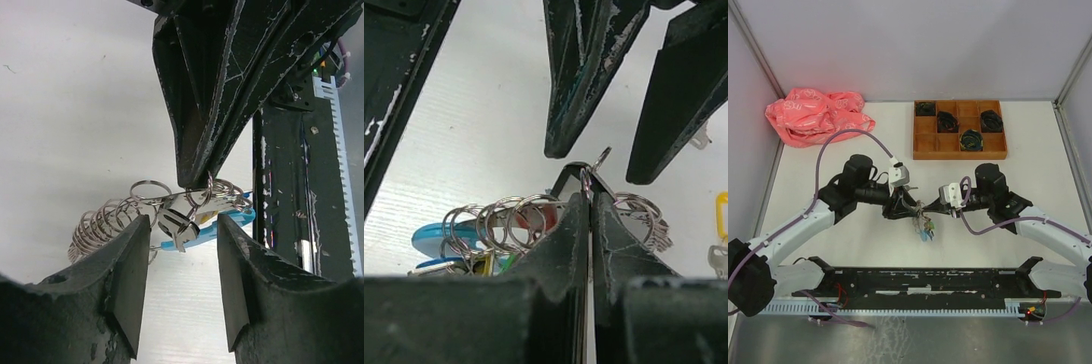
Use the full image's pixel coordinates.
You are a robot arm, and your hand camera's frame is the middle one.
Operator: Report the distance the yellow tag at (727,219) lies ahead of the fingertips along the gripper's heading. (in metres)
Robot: 0.110 metres
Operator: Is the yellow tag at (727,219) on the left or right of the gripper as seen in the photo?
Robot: Right
